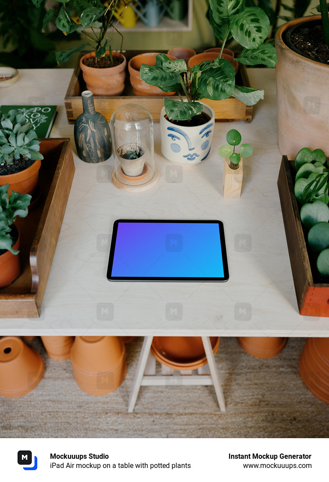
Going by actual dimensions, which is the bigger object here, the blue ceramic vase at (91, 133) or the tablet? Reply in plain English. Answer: The tablet is the bigger object.
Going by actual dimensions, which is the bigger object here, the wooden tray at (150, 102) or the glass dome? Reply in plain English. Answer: The wooden tray is the bigger object.
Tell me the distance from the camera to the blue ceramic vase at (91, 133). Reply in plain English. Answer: That's 1.35 m.
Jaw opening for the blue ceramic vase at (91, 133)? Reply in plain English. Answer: My estimate is 0.08 m.
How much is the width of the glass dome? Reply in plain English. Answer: I'd estimate 0.10 m.
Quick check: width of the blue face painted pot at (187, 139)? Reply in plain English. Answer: Approximately 0.13 m.
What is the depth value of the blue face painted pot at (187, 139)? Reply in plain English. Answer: It's 1.35 m away.
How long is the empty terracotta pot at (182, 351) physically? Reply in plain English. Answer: 0.17 m, roughly.
